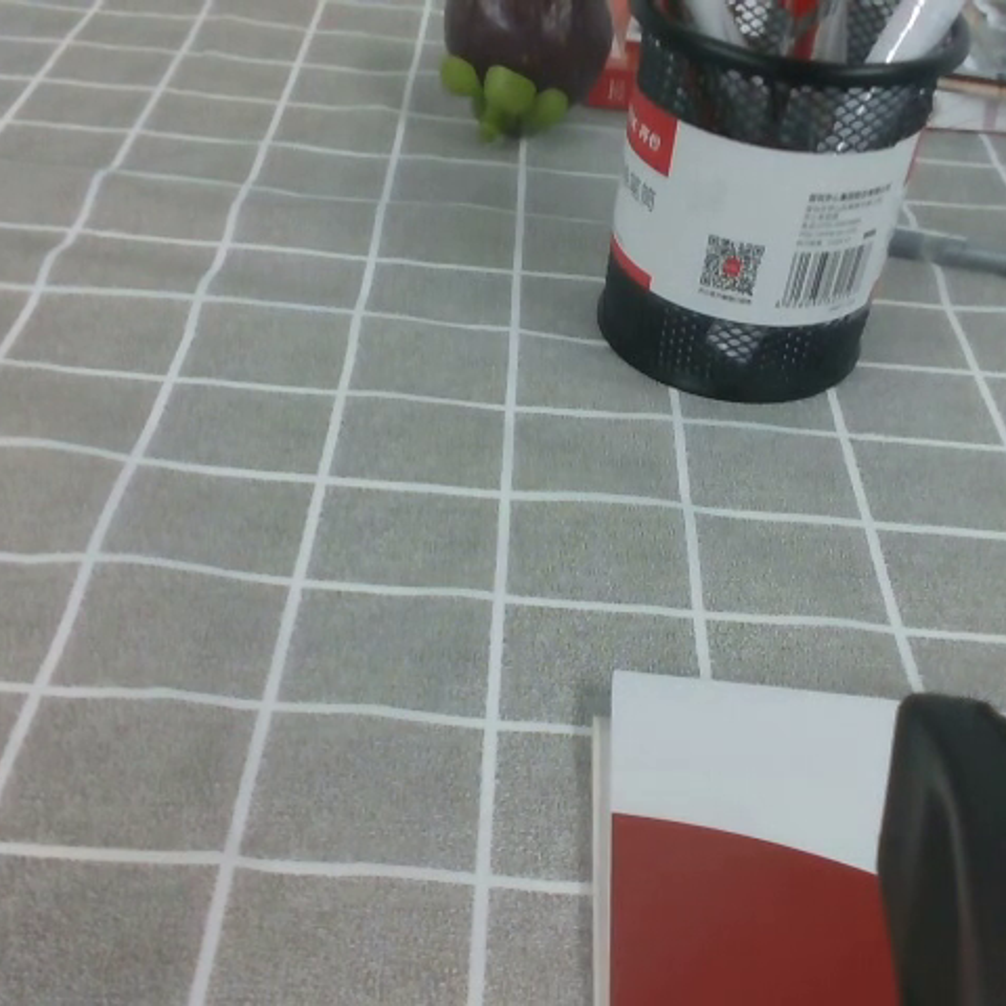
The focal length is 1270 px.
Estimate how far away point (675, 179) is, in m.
0.349
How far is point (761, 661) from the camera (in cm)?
29.9
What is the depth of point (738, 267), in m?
0.353
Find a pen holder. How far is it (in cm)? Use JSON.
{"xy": [766, 162], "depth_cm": 33.4}
